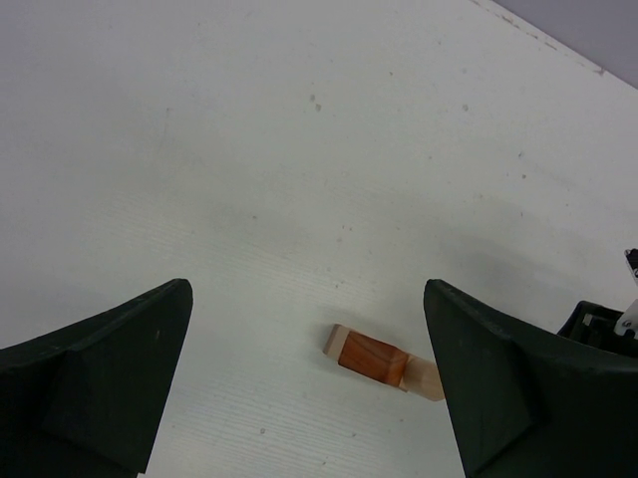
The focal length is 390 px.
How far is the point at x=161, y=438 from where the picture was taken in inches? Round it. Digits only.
12

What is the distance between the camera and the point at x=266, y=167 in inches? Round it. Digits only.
15

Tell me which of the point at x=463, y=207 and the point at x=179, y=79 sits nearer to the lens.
point at x=179, y=79

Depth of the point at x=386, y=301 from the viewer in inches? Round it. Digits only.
15

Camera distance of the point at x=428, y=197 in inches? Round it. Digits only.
17

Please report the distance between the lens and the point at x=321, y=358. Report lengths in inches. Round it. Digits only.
14

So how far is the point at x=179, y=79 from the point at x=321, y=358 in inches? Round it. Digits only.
12

